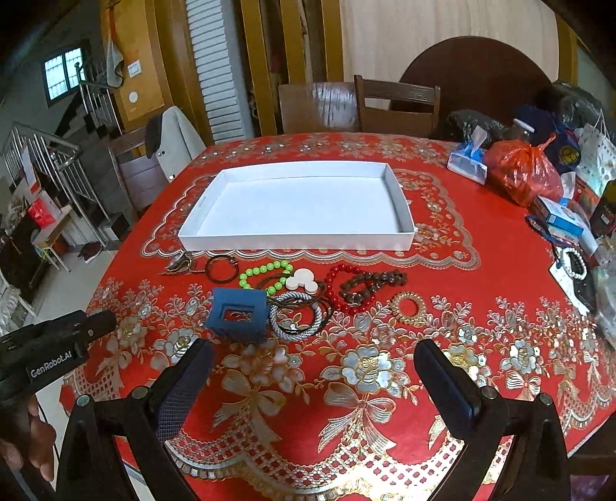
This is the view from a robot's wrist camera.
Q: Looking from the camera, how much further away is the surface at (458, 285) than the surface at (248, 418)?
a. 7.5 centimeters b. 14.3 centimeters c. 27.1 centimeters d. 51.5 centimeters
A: a
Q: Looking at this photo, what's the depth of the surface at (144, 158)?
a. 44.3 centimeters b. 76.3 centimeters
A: b
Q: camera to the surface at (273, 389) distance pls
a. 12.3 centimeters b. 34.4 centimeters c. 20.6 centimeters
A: c
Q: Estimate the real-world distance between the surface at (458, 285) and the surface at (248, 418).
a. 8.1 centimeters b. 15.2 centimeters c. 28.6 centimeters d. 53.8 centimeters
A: c
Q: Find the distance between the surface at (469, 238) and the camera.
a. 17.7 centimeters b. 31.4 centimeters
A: b
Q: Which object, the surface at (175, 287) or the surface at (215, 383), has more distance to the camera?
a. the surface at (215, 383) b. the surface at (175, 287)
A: b
